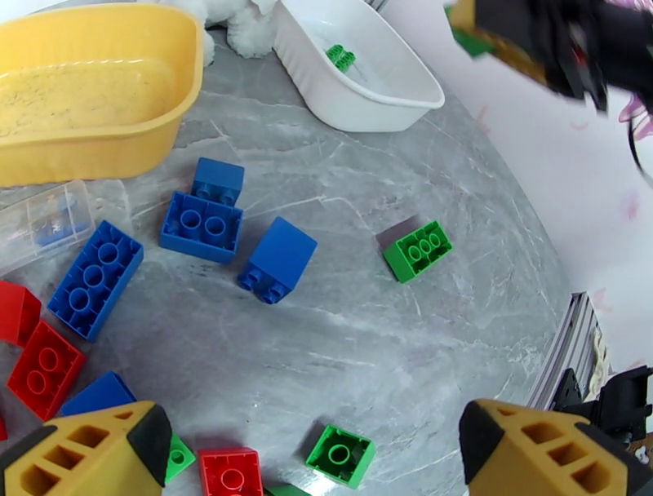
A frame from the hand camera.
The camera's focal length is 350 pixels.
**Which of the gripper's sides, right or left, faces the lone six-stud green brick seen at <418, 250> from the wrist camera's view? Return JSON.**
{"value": "right"}

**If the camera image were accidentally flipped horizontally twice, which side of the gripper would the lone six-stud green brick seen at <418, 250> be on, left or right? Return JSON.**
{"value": "right"}

